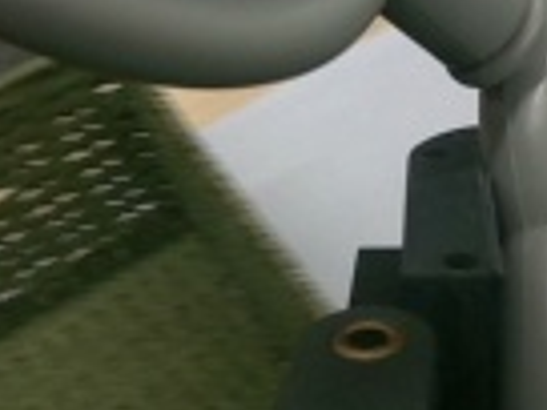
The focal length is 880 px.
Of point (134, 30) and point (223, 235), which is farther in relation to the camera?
point (223, 235)

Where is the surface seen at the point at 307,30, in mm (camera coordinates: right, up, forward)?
(3, 13, 67)

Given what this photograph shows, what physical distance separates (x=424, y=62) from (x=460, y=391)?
0.45m

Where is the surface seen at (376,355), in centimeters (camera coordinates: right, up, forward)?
(0.8, -1.2, 6.9)

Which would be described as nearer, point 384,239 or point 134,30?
point 134,30

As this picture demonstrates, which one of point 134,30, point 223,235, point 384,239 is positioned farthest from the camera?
point 384,239

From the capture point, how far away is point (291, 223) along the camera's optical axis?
18.13 inches

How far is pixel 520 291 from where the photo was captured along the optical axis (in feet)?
0.27

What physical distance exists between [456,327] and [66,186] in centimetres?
36.5

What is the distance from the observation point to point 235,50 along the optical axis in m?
0.07

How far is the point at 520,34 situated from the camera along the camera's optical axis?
87mm

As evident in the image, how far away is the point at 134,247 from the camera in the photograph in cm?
45.7

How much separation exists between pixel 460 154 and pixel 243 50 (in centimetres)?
4.4

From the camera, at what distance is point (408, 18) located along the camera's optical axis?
0.264 ft

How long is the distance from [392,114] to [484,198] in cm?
41.0

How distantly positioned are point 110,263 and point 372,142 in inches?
5.84

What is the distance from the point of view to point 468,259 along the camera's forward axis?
0.260 feet

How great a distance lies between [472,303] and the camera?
3.01 inches

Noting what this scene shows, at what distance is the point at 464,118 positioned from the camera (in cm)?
47.8

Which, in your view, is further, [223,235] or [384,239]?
[384,239]

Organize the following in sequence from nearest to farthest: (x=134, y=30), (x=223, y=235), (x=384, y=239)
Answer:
(x=134, y=30)
(x=223, y=235)
(x=384, y=239)

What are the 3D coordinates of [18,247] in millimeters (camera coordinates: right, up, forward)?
(-113, -18, 435)
